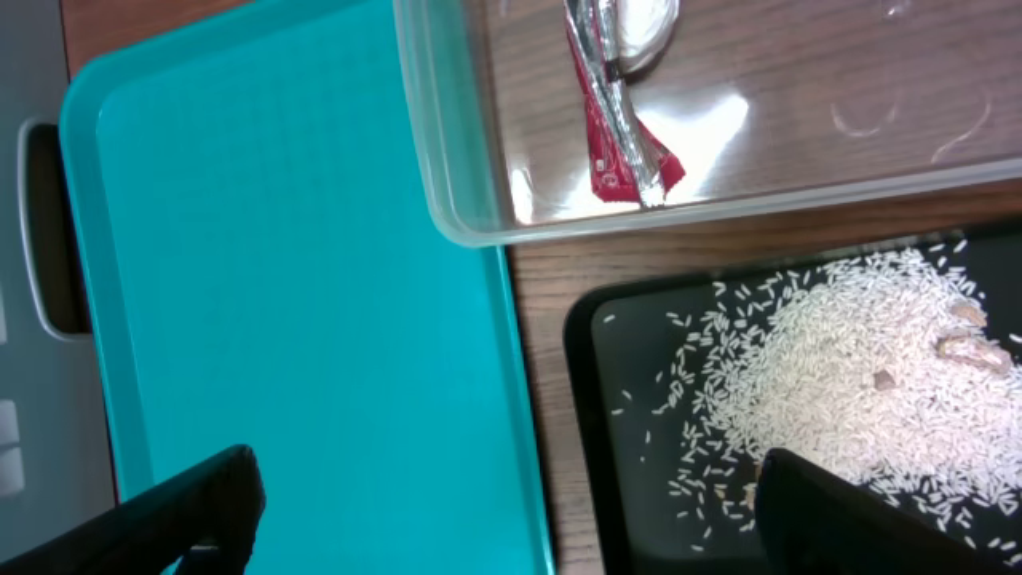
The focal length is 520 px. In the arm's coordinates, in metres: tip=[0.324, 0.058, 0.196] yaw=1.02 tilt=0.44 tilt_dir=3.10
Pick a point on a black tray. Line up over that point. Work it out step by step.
Black tray: pixel (618, 350)
Spot straight below the gripper: (587, 330)
Error right in the picture ≈ 0.017 m
Error up in the picture ≈ -0.011 m
Picture right, in the arm's axes = (cos(yaw), sin(yaw)) = (cos(1.02), sin(1.02)) = (0.523, 0.852)
Picture up, in the arm's axes = (-sin(yaw), cos(yaw)) = (-0.852, 0.523)
Move = error right × picture right + error up × picture up = 0.017 × (0.523, 0.852) + (-0.011) × (-0.852, 0.523) = (0.018, 0.009) m
New position = tip + move = (0.324, 0.058) + (0.018, 0.009) = (0.342, 0.067) m
Distance to move = √(0.018² + 0.009²) = 0.02012 m
Lined up to begin with (within 0.02 m)? 0.02012 ≥ 0.02, so no
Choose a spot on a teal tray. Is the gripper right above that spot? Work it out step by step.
Teal tray: pixel (307, 333)
Spot straight below the gripper: (587, 330)
Error right in the picture ≈ -0.180 m
Error up in the picture ≈ -0.010 m
Picture right, in the arm's axes = (cos(yaw), sin(yaw)) = (cos(1.02), sin(1.02)) = (0.523, 0.852)
Picture up, in the arm's axes = (-sin(yaw), cos(yaw)) = (-0.852, 0.523)
Move = error right × picture right + error up × picture up = -0.180 × (0.523, 0.852) + (-0.010) × (-0.852, 0.523) = (-0.086, -0.159) m
New position = tip + move = (0.324, 0.058) + (-0.086, -0.159) = (0.238, -0.101) m
Distance to move = √((-0.086)² + (-0.159)²) = 0.181 m
Lined up (within 0.02 m)? 0.181 ≥ 0.02, so no
